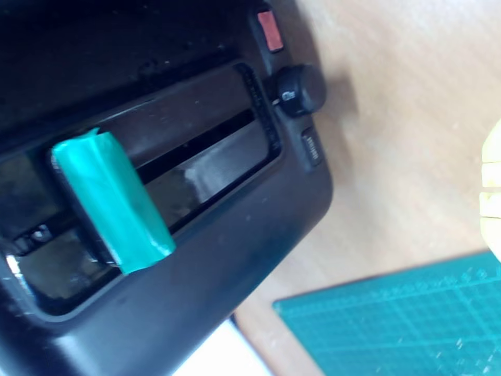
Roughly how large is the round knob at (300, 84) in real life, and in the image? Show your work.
Actual span ≈ 3.3 cm
Edge pixels: (297, 65), (306, 114)
Span in the image = √((306 − 297)² + (114 − 65)²) = 50 px
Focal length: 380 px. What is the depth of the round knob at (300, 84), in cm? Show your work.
Depth = focal length × actual span / span in the image = 380 × 3.3 / 50 = 25.1 cm
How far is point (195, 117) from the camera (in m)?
0.227
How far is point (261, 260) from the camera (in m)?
0.258
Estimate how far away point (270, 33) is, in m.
0.274
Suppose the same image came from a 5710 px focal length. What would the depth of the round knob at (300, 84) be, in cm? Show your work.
Depth = focal length × actual span / span in the image = 5710 × 3.3 / 50 = 376.9 cm
